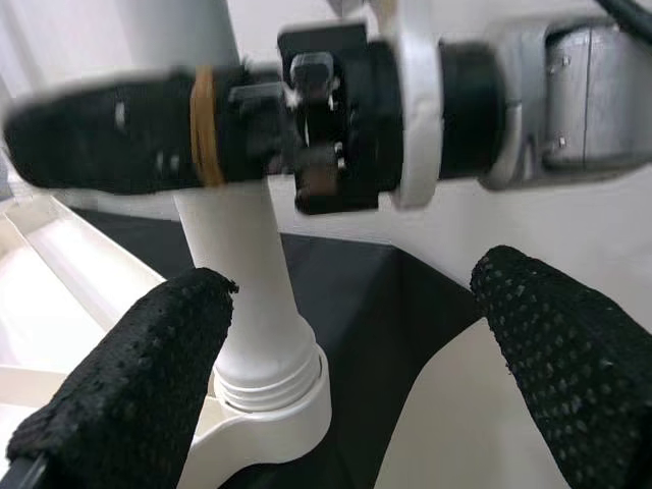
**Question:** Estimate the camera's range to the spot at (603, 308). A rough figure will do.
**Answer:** ~71 millimeters

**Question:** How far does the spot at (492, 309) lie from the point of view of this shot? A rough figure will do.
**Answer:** ~91 millimeters

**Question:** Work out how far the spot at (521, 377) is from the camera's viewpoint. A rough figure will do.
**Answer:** ~81 millimeters

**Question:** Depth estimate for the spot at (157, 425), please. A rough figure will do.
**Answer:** ~64 millimeters

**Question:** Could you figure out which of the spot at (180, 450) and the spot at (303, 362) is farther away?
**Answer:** the spot at (303, 362)

